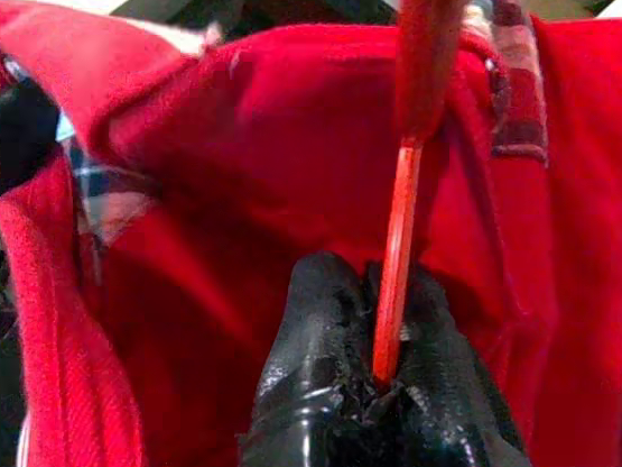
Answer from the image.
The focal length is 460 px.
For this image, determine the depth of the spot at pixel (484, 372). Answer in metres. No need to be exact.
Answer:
~0.06 metres.
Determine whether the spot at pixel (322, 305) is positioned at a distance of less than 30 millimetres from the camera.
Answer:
No.
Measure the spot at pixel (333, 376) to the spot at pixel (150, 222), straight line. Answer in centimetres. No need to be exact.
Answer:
~8 centimetres.
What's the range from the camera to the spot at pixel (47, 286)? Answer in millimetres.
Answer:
~110 millimetres.
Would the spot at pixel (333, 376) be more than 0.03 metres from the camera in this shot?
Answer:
Yes.
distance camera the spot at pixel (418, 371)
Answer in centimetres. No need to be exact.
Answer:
~6 centimetres.
